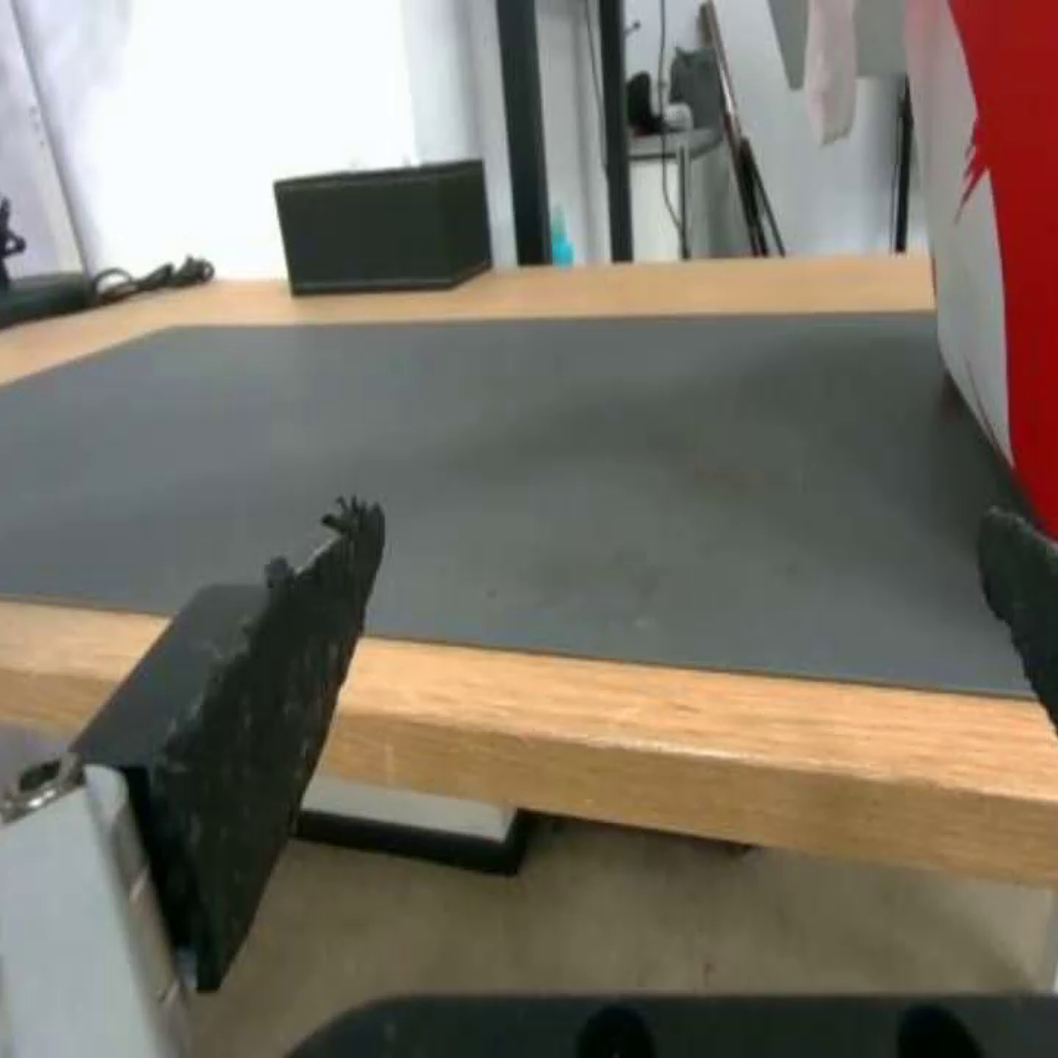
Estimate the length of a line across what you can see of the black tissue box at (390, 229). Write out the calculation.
Real size ≈ 22.9 cm
Opposite edges: (282, 240), (487, 221)
Size in pixels = √((487 - 282)² + (240 - 221)²) = 206 px
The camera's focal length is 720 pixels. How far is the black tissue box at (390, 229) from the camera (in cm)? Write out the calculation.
Distance = focal length · real size / size in pixels = 720 · 22.9 / 206 = 80.0 cm
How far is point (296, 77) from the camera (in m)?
0.881
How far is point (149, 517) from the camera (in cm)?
37.0
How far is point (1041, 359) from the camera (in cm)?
22.6
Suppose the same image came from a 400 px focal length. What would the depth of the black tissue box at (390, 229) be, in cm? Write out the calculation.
Distance = focal length · real size / size in pixels = 400 · 22.9 / 206 = 44.5 cm
